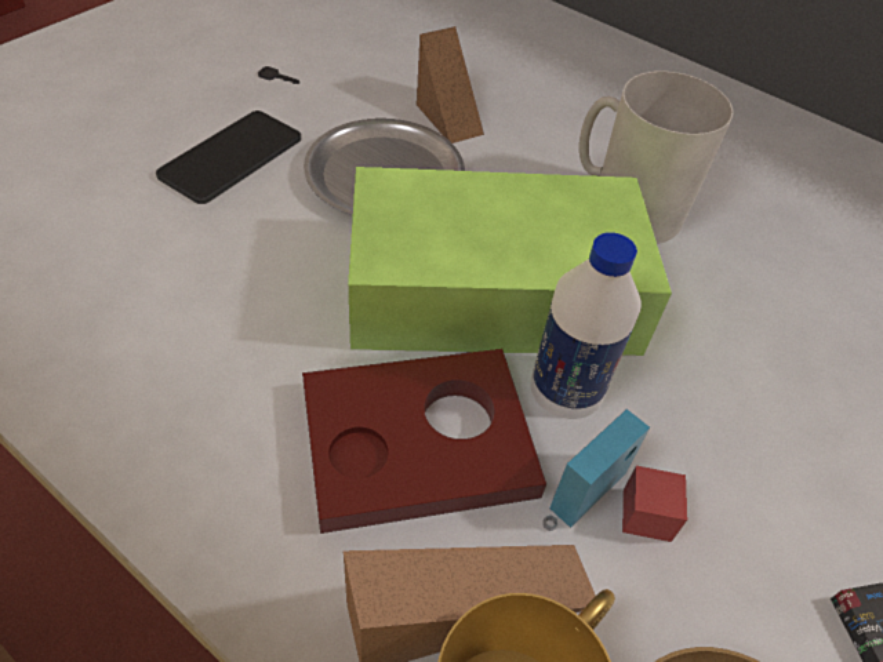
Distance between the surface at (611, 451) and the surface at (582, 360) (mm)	72
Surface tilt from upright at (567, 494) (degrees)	0
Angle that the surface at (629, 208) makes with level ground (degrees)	0
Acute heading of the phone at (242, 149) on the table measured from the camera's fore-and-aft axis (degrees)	31
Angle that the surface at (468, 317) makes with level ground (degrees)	90
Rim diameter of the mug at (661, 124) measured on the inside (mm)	97
